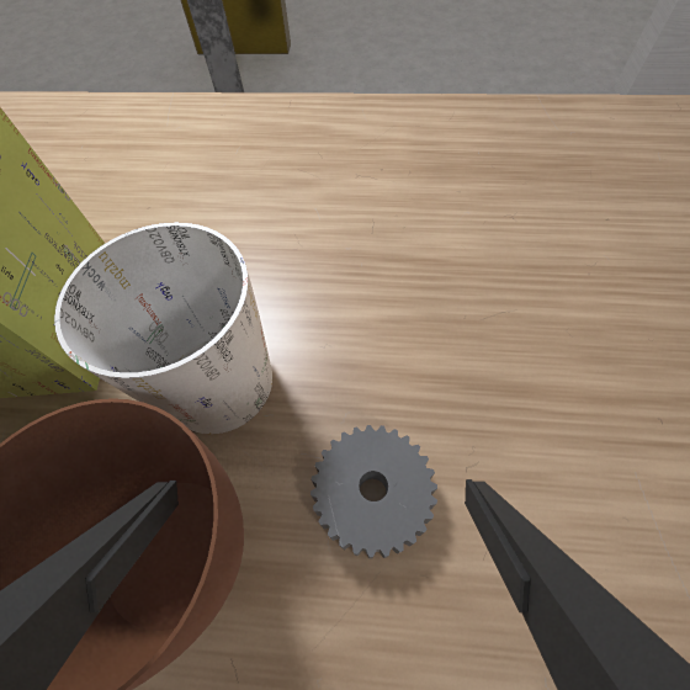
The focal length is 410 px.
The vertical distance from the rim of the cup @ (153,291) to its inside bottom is 7.8 centimeters.
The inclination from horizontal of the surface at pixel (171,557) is 0 deg.
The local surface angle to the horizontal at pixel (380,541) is 0 deg.
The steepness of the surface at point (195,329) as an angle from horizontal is 85 deg.
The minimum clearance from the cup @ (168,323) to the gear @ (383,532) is 4.1 centimeters.
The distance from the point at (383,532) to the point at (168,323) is 14.2 centimeters.
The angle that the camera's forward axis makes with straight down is 30 deg.
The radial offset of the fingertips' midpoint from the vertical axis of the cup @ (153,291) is 9.1 centimeters.
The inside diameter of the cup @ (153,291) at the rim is 6.6 centimeters.
